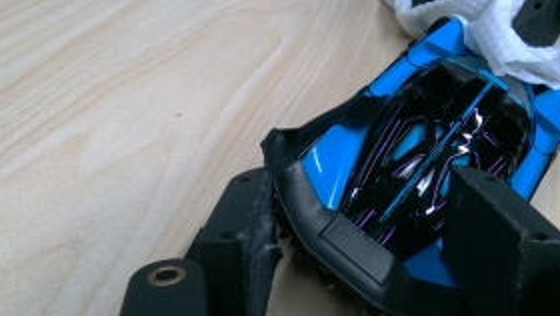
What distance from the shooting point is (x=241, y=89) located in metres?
0.164

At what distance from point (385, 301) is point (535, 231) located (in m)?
0.031

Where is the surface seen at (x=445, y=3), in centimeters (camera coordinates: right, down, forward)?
(7.1, -6.7, 18.2)

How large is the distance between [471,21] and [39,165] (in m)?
0.161

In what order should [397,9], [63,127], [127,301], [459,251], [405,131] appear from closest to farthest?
[127,301] → [459,251] → [405,131] → [63,127] → [397,9]

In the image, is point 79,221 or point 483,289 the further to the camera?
point 79,221

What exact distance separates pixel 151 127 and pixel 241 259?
89 millimetres

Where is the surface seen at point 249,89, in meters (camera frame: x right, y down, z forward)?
(-0.011, -0.026, 0.165)

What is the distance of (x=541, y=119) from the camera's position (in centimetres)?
14.3

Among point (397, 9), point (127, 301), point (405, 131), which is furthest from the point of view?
point (397, 9)

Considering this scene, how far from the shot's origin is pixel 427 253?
0.307 feet

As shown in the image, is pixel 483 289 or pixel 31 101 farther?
pixel 31 101

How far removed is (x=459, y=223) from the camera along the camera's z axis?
0.086 meters

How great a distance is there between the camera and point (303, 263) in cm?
12.4

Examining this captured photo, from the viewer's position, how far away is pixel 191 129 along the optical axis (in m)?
0.148

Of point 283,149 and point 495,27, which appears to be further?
point 495,27

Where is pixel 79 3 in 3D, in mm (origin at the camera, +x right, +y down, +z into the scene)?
(-78, -60, 180)

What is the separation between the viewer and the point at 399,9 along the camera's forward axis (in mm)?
202

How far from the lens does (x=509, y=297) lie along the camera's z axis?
0.221 ft

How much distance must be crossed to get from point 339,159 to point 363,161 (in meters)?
0.011

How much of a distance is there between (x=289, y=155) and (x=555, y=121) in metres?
0.106

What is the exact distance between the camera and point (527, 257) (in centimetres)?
6.4
